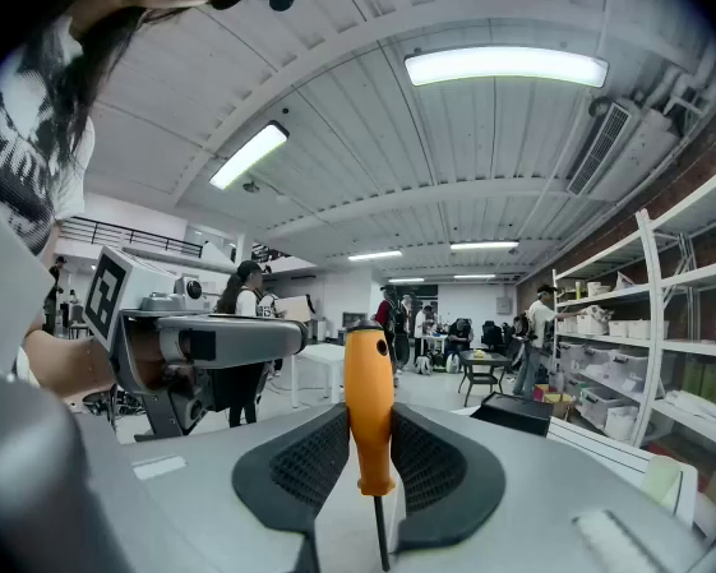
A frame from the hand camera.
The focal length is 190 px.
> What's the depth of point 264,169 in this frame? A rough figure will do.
2.2 m
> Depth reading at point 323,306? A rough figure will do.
5.8 m
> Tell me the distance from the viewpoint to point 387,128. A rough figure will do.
1.6 m
